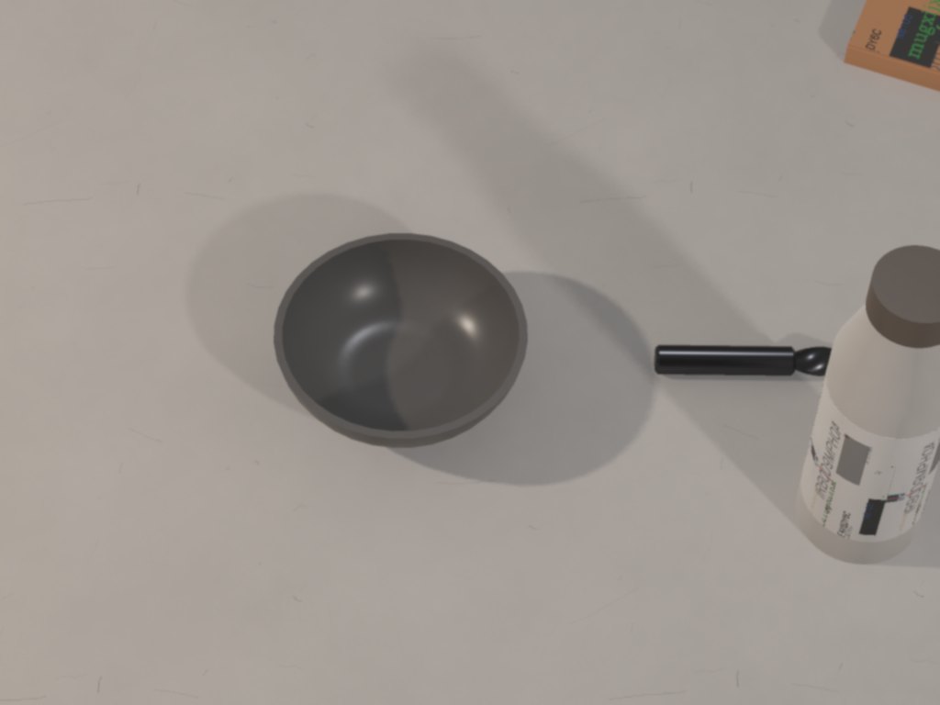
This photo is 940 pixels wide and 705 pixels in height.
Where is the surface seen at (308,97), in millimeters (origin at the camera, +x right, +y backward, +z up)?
(-64, -950, 101)

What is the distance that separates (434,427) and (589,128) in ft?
0.517

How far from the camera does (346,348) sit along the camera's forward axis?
0.875 meters

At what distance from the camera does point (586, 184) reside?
0.927 meters

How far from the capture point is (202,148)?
3.065ft

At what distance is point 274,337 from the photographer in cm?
84.6

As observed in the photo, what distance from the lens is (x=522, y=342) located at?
847 millimetres

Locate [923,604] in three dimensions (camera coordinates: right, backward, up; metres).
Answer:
(0.155, -0.821, -0.086)

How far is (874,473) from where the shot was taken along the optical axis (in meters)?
0.784

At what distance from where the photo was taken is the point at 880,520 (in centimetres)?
80.7

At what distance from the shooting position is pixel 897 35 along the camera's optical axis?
0.962 m

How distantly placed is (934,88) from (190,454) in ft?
1.097

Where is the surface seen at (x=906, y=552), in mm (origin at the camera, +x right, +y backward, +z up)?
(151, -833, -69)

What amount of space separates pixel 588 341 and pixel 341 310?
0.300 ft

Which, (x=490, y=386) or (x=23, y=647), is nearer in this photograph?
(x=23, y=647)

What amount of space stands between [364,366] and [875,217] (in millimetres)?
207

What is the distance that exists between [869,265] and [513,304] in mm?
145

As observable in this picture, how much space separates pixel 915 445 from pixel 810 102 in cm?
22.4

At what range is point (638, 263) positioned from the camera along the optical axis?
0.905 m

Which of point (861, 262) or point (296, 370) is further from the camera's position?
point (861, 262)
